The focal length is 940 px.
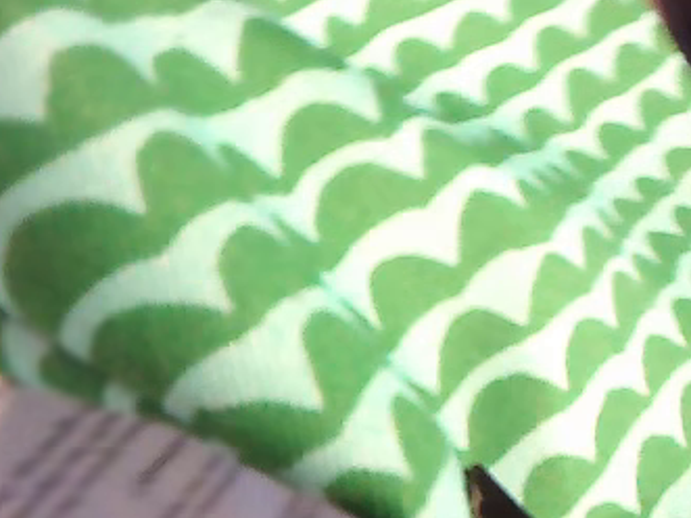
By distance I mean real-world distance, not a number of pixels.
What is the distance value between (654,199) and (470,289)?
0.086m

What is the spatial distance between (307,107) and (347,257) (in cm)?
2.4

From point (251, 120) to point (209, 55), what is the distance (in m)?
0.010

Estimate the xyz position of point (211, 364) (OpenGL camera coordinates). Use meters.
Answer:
(-0.014, -0.011, -0.100)

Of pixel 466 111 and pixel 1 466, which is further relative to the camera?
pixel 466 111

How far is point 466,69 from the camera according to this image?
0.203 metres

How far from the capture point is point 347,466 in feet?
0.323

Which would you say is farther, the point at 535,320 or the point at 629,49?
the point at 629,49

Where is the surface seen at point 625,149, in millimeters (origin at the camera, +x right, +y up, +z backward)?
(69, 27, -228)

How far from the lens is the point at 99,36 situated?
4.40 inches

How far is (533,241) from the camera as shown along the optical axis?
0.570ft

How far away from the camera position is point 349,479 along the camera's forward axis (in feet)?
0.322

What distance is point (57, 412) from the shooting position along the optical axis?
0.553 feet

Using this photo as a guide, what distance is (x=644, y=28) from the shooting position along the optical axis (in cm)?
25.1

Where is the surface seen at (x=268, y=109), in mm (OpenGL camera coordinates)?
(-11, 22, -141)

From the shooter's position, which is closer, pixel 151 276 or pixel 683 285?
pixel 151 276

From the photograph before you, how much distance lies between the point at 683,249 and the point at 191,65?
138mm

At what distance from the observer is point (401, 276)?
152 millimetres

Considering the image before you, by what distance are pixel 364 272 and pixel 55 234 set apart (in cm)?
5.6

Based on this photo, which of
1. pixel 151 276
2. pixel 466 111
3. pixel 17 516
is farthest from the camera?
pixel 466 111

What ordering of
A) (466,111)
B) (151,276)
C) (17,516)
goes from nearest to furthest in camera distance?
1. (151,276)
2. (17,516)
3. (466,111)

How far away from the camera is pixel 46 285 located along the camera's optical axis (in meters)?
0.104

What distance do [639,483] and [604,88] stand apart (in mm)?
104
